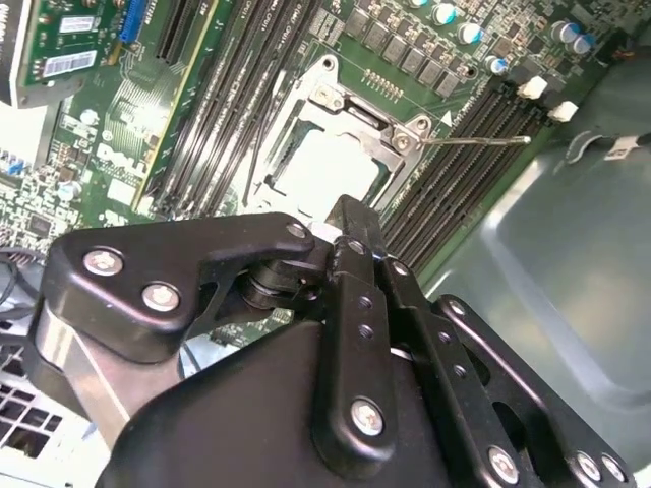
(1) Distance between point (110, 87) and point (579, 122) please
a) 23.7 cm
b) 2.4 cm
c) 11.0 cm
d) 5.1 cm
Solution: a
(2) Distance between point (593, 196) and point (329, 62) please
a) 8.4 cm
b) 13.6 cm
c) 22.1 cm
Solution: b
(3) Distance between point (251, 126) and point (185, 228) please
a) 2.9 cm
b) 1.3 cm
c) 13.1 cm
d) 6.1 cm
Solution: c
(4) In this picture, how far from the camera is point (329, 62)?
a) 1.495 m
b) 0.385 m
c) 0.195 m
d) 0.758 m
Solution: c
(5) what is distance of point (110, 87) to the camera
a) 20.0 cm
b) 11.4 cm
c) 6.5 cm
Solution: a
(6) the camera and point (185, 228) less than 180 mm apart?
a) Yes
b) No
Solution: a
